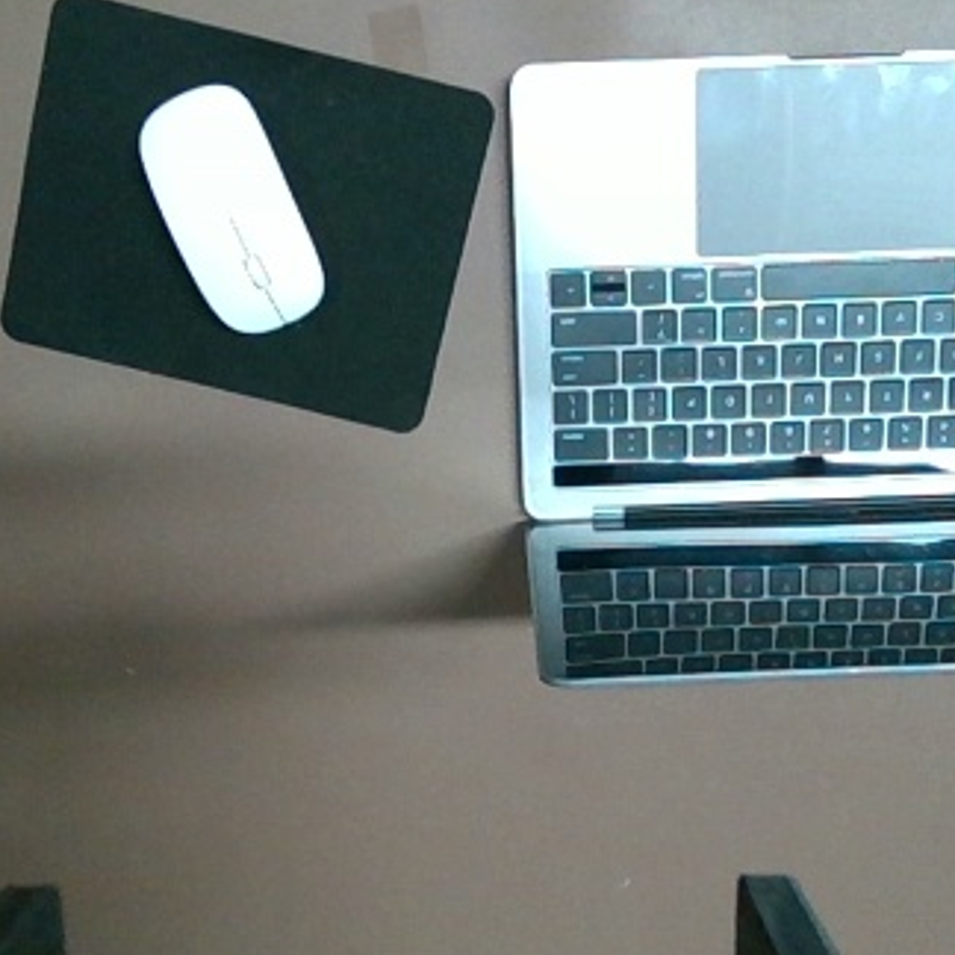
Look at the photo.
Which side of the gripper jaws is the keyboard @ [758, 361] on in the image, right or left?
right
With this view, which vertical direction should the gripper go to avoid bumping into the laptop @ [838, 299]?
down
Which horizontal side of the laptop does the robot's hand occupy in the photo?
left
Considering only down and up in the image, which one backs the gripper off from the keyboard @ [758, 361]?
down
